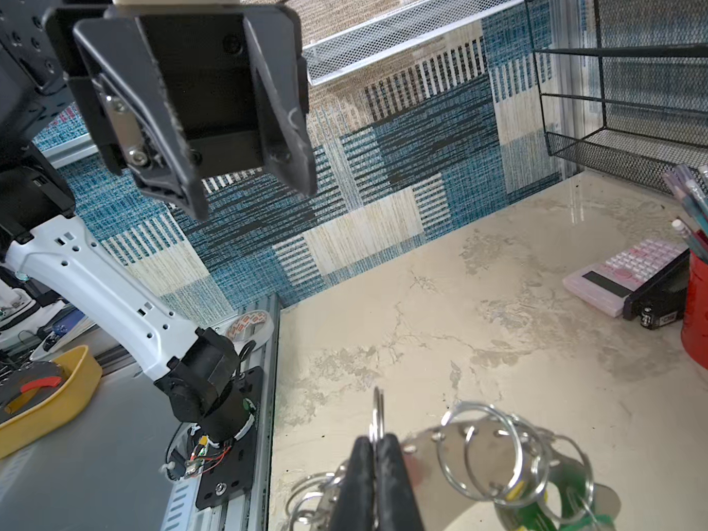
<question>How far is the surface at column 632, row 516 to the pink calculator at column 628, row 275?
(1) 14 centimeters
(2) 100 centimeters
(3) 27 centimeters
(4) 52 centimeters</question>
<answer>(3) 27 centimeters</answer>
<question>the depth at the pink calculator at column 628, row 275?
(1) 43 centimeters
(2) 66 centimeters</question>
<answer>(1) 43 centimeters</answer>
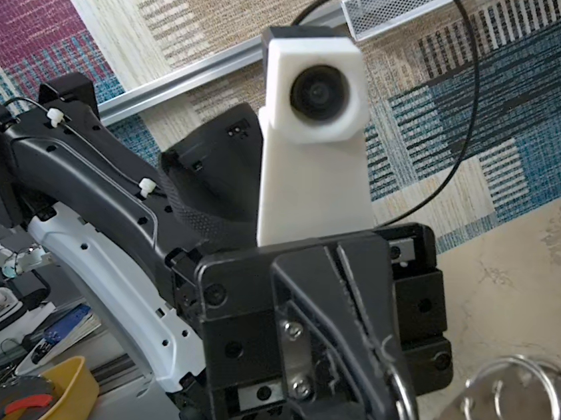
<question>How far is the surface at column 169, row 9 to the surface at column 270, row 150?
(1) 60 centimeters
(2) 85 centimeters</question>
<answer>(1) 60 centimeters</answer>
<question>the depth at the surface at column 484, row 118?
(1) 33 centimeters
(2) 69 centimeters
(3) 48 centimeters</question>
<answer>(2) 69 centimeters</answer>
